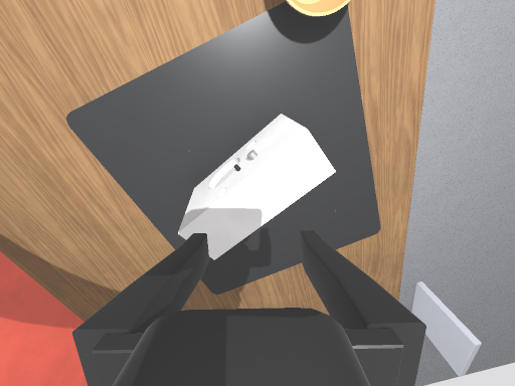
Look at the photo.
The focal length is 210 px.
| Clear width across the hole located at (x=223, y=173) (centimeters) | 5 centimeters |
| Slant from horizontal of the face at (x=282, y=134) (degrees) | 90 degrees |
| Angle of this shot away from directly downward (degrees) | 28 degrees |
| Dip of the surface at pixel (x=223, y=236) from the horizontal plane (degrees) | 0 degrees |
